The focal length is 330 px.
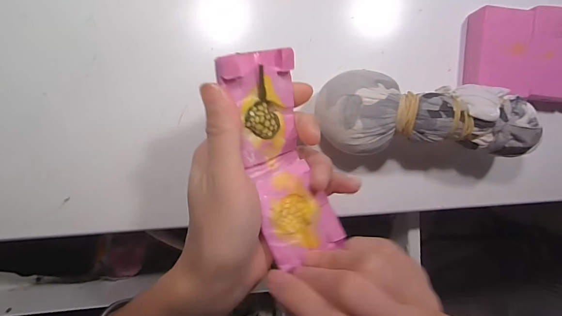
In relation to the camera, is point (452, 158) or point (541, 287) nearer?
point (452, 158)

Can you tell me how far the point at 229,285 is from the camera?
171 millimetres

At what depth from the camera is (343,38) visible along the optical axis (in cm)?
75.7

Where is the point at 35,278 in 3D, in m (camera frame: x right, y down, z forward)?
(-0.253, 0.124, 0.337)

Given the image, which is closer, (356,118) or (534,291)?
(356,118)

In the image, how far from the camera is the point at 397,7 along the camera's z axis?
0.707 meters

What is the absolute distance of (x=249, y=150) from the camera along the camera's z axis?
0.188m

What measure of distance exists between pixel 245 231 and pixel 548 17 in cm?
28.6

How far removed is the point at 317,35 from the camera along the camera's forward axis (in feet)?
2.489

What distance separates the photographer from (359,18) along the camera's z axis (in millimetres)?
731

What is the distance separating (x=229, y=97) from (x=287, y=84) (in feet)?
0.133

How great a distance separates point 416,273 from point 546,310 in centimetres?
87.1

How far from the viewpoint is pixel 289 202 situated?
0.194 meters

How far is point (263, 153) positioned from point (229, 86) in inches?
1.73

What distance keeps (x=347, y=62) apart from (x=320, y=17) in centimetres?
12.2

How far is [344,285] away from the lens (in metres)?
0.148

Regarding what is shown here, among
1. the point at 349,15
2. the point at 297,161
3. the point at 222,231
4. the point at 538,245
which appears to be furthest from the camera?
the point at 538,245

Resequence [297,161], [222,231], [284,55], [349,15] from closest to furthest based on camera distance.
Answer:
[222,231] < [284,55] < [297,161] < [349,15]

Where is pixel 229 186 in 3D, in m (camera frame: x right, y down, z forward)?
(-0.025, 0.014, 0.163)

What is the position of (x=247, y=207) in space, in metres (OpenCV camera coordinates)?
(-0.017, 0.025, 0.166)

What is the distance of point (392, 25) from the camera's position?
2.389ft

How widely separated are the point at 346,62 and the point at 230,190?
69.5cm

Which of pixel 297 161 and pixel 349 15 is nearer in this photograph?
pixel 297 161
